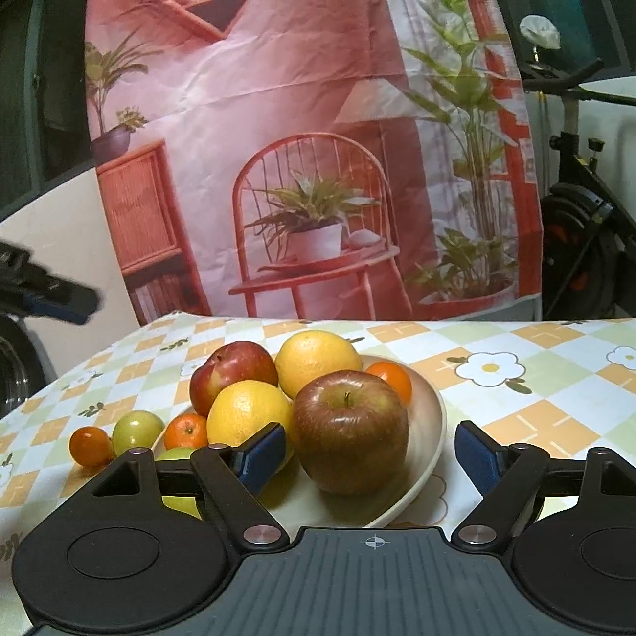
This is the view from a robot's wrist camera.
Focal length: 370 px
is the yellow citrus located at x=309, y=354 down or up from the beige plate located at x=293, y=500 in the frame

up

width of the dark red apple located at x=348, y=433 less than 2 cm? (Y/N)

N

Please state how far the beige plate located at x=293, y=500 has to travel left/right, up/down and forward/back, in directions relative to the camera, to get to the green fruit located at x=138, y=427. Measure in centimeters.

left 12.0 cm / up 2.8 cm / forward 2.8 cm

